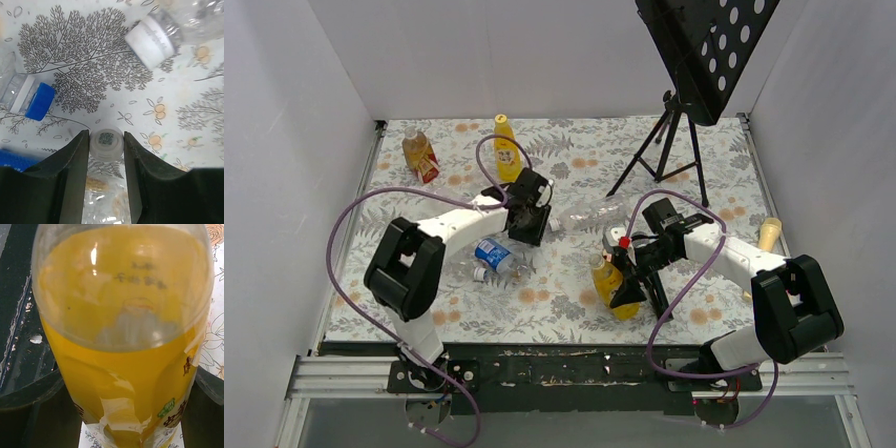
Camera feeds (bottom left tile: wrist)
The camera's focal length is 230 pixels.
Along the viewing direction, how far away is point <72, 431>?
It's roughly 10.9 centimeters from the lens.

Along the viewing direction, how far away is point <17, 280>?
It's roughly 30.0 centimeters from the lens.

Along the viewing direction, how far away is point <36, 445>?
It's roughly 7.2 centimeters from the lens.

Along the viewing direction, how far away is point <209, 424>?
It's roughly 7.9 centimeters from the lens.

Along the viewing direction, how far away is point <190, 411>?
It's roughly 10.8 centimeters from the lens.

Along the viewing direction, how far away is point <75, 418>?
It's roughly 11.8 centimeters from the lens.

